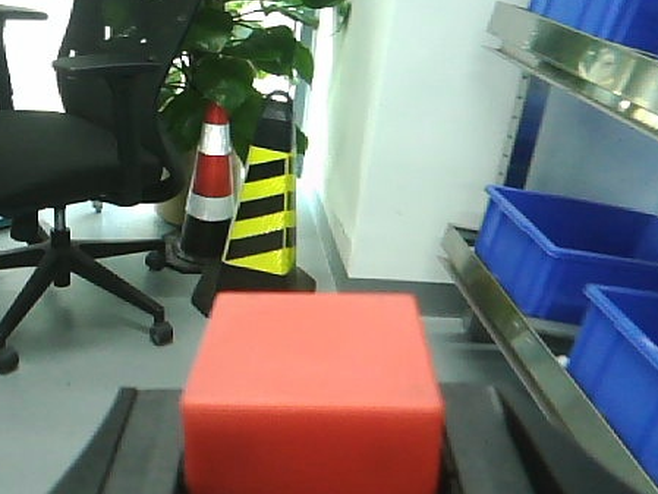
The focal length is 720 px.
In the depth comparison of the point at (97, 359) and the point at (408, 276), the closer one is the point at (97, 359).
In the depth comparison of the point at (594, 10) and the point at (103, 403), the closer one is the point at (594, 10).
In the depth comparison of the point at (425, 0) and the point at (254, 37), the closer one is the point at (425, 0).
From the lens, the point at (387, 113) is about 183 centimeters away.
